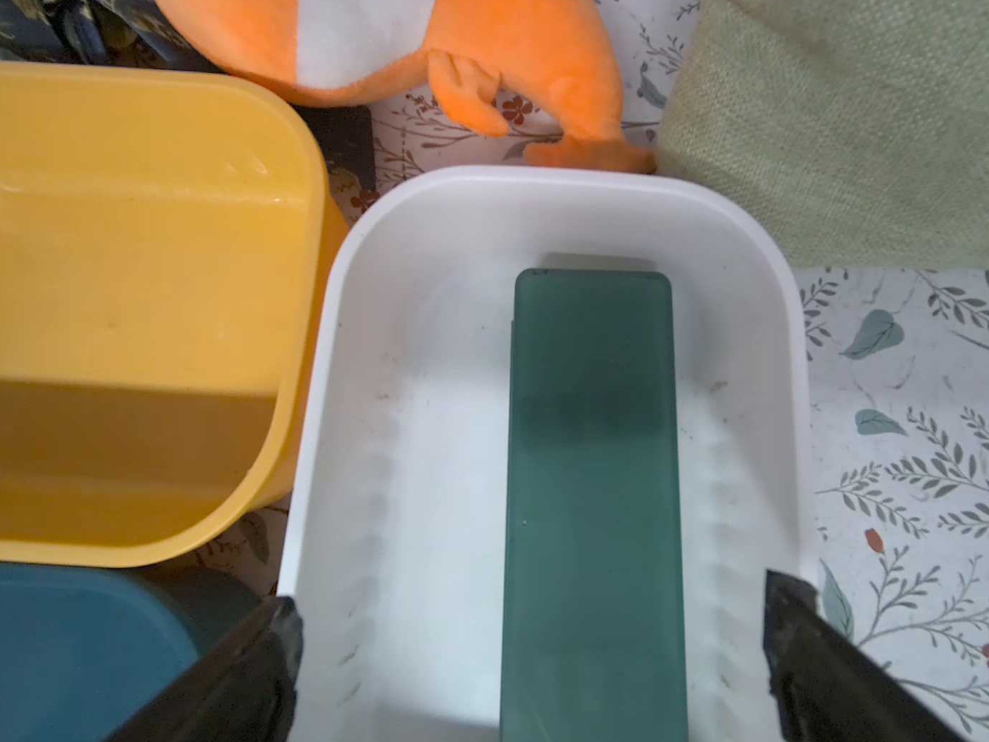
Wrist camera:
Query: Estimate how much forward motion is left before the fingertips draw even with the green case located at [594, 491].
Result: 7.7 centimeters
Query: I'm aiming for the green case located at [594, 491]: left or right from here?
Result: right
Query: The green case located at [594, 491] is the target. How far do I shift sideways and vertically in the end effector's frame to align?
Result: 2.2 centimeters right, 3.5 centimeters down
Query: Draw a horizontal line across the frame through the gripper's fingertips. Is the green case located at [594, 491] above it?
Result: yes
